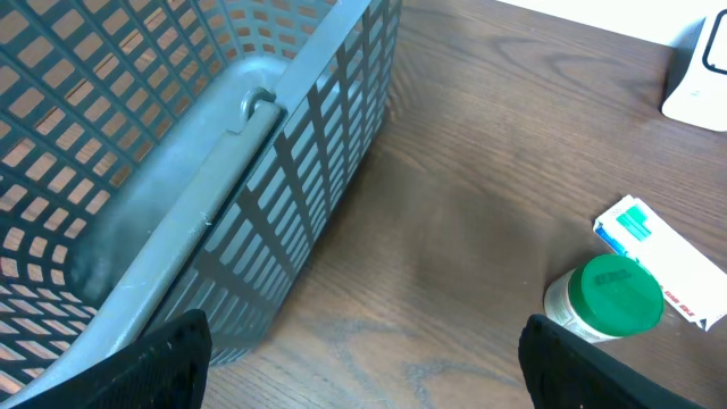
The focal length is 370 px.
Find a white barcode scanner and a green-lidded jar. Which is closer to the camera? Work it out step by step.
White barcode scanner: at (695, 102), depth ≈ 44.0 cm
Green-lidded jar: at (604, 300), depth ≈ 29.8 cm
Depths: 29.8 < 44.0
Closer to the camera: green-lidded jar
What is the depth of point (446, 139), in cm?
47.2
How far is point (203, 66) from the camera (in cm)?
45.9
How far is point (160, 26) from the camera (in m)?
0.382
